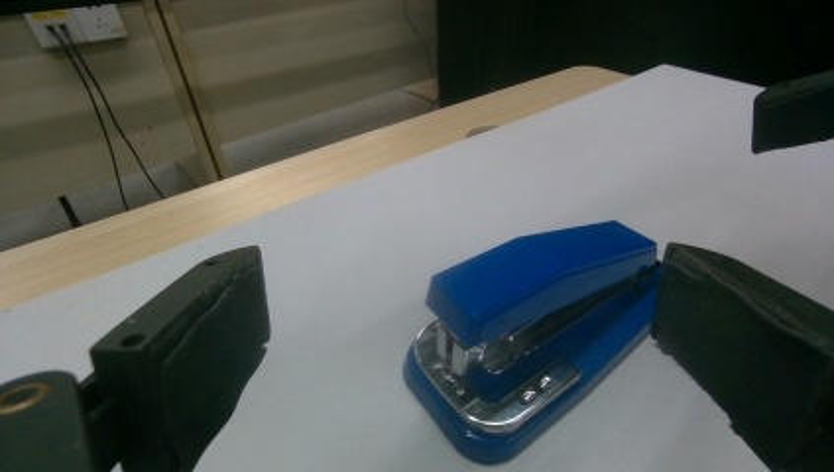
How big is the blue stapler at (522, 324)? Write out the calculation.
Real size ~ 11.6 cm
Edge pixels: (425, 408), (632, 230)
Size in pixels = sqrt((632 - 425)**2 + (408 - 230)**2) = 273 px
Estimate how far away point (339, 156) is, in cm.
37.4
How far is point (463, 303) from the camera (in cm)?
13.0
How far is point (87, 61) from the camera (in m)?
1.001
